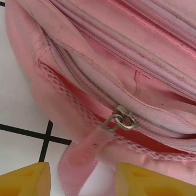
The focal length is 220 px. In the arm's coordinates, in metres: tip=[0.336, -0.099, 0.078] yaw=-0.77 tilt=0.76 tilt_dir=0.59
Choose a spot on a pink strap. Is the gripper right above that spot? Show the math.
Pink strap: pixel (76, 181)
Going straight down, the gripper lands at: (64, 165)
Error right in the picture ~ 0.008 m
Error up in the picture ~ -0.010 m
Picture right, in the arm's axes = (cos(yaw), sin(yaw)) = (cos(-0.77), sin(-0.77)) = (0.718, -0.696)
Picture up, in the arm's axes = (-sin(yaw), cos(yaw)) = (0.696, 0.718)
Move = error right * picture right + error up * picture up = 0.008 * (0.718, -0.696) + (-0.010) * (0.696, 0.718) = (-0.001, -0.013) m
Target = tip + move = (0.336, -0.099) + (-0.001, -0.013) = (0.335, -0.112) m
Distance to move = sqrt((-0.001)**2 + (-0.013)**2) = 0.013 m
Lined up (within 0.02 m)? 0.013 < 0.02, so yes
